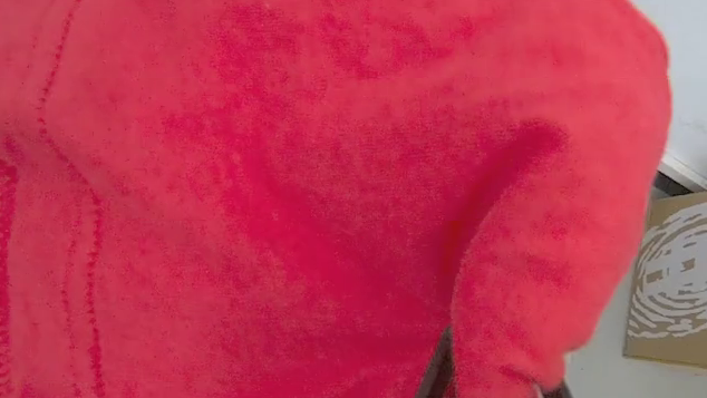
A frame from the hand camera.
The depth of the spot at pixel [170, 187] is 127 mm.
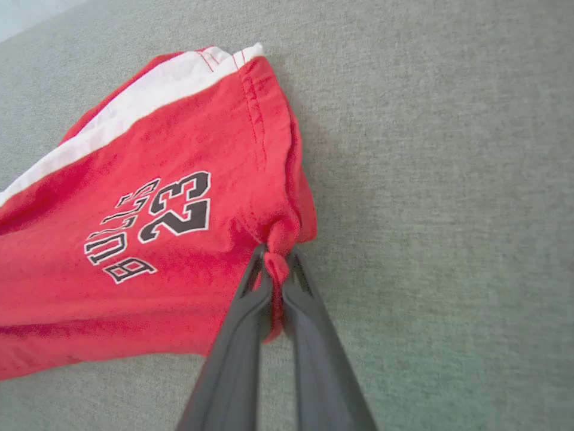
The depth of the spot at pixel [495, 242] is 113 mm.
